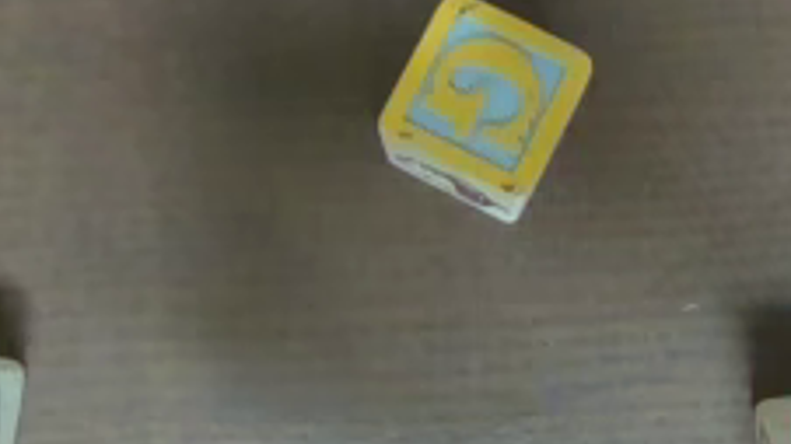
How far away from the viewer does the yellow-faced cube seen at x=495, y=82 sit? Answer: 20.5 cm
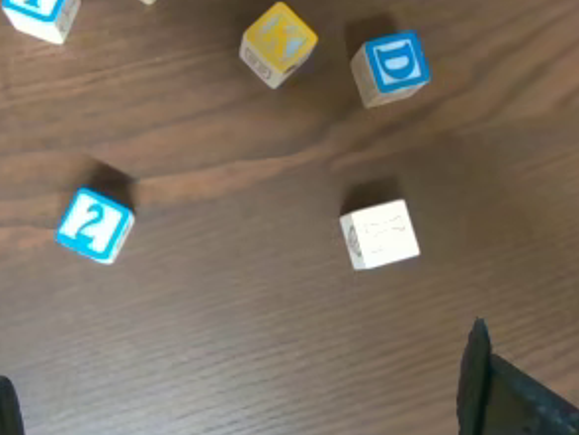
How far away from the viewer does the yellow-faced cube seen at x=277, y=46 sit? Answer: 34.6 cm
